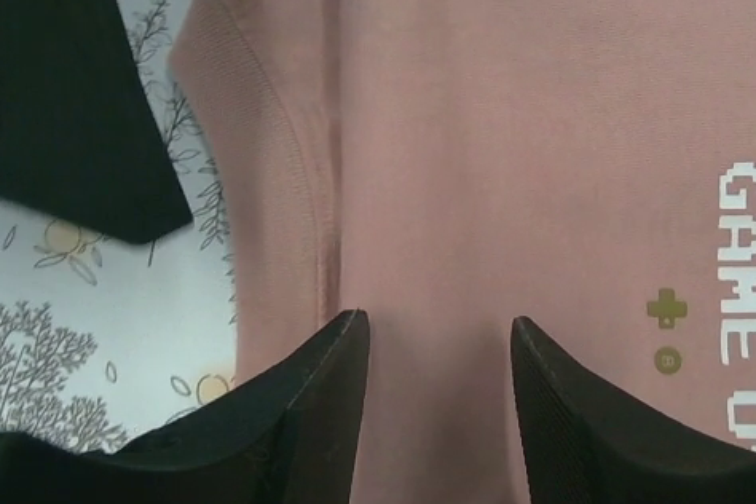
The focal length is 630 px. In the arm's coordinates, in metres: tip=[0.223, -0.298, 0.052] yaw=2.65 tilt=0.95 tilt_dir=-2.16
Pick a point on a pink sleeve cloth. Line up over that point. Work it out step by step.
Pink sleeve cloth: pixel (649, 101)
Spot straight below the gripper: (427, 323)
Offset right in the image ≈ 0.059 m
Offset up in the image ≈ 0.060 m
Image right, in the arm's axes = (cos(yaw), sin(yaw)) = (cos(2.65), sin(2.65)) = (-0.882, 0.472)
Image up, in the arm's axes = (-sin(yaw), cos(yaw)) = (-0.472, -0.882)
Move = offset right × image right + offset up × image up = 0.059 × (-0.882, 0.472) + 0.060 × (-0.472, -0.882) = (-0.080, -0.025) m
Target = tip + move = (0.223, -0.298) + (-0.080, -0.025) = (0.143, -0.323) m
Distance to move = √((-0.080)² + (-0.025)²) = 0.084 m
Lined up already (within 0.02 m)? 0.084 ≥ 0.02, so no
